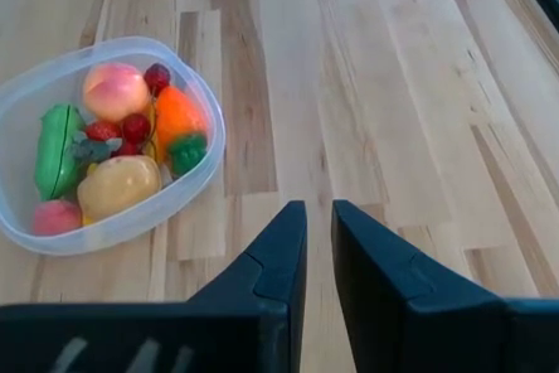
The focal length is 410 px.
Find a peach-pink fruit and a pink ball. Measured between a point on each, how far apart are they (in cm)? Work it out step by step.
Peach-pink fruit: at (116, 88), depth ≈ 33.2 cm
Pink ball: at (57, 214), depth ≈ 28.6 cm
Difference in the image plane ≈ 9.8 cm
Depth difference = 33.2 - 28.6 = 4.6 cm
Straight-line distance = sqrt(difference in the image plane^2 + depth difference^2) = sqrt(9.8^2 + 4.6^2) = 10.8 cm
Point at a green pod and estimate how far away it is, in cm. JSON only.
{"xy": [57, 173], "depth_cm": 30.5}
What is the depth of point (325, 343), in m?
0.269
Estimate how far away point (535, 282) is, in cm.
29.2
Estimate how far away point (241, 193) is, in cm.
33.0
